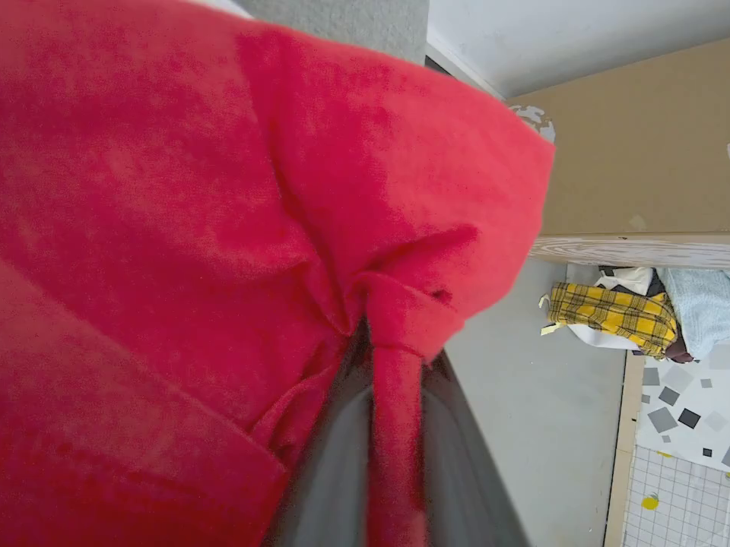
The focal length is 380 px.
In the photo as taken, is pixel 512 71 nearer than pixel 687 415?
Yes

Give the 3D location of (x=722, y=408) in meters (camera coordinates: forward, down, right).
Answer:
(1.331, 0.536, 1.408)

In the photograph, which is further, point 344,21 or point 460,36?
point 460,36

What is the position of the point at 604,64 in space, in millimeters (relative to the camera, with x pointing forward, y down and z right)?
(544, -326, 371)

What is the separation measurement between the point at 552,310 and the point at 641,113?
0.708 metres

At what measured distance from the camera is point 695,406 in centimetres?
139.6

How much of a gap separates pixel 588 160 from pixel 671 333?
0.625 m

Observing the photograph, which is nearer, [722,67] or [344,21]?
[344,21]

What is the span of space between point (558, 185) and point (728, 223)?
0.223 meters

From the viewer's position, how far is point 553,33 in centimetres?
49.7

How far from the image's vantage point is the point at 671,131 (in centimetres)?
44.1

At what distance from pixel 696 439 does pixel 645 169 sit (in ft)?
5.134

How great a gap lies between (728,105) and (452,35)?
36.7 cm

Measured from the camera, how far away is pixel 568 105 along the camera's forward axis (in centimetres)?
55.6

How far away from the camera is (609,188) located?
19.75 inches

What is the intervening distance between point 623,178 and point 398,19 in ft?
1.470

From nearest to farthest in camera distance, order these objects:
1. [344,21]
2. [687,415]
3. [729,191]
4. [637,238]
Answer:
1. [344,21]
2. [729,191]
3. [637,238]
4. [687,415]

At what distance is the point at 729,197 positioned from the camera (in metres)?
0.390

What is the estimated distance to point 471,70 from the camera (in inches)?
24.39

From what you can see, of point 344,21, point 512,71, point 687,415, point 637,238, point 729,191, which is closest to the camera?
point 344,21

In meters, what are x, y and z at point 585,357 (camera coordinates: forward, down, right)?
(1.277, 0.301, 0.785)

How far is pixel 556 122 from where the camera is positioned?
1.873ft

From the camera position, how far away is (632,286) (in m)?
0.910
